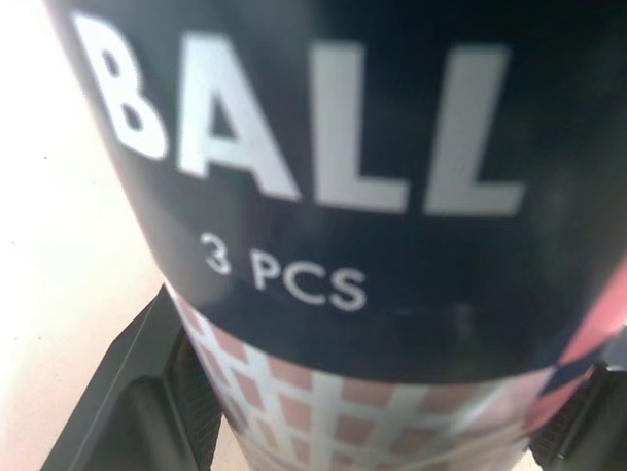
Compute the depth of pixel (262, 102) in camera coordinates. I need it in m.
Roughly 0.048 meters.
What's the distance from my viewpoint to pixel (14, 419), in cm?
Roughly 10.1 centimeters.
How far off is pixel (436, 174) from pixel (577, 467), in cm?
Roughly 5.6 centimeters.
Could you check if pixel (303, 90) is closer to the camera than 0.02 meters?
No.
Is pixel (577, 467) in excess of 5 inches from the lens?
No.
